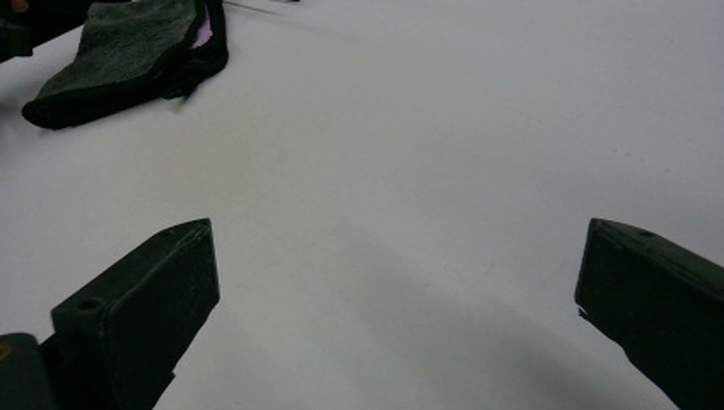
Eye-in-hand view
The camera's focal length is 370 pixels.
nearer of point [311, 86] and point [294, 236]:
Point [294, 236].
camera-to-point [21, 173] distance:
11 inches.
point [94, 272] range from camera:
8 inches.
est. distance point [444, 99] to point [21, 173]:
12 inches.
estimated 3D distance, point [94, 272] to point [530, 77]:
10 inches.
far object point [373, 286] vs point [530, 77]:
Point [530, 77].
3D distance between point [373, 286] and point [294, 236]:
2 inches.
depth to point [444, 99]:
8 inches.
